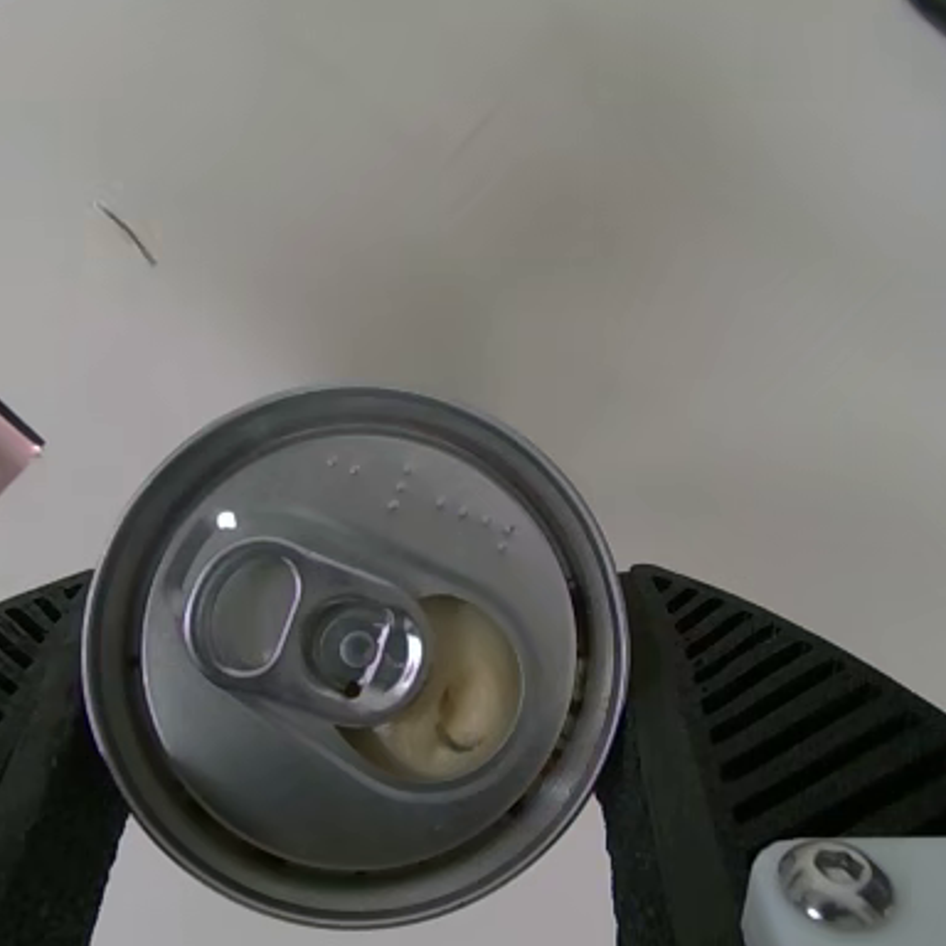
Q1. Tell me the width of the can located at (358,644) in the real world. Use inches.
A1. approx. 2.1 in

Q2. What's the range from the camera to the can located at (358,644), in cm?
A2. approx. 9.6 cm

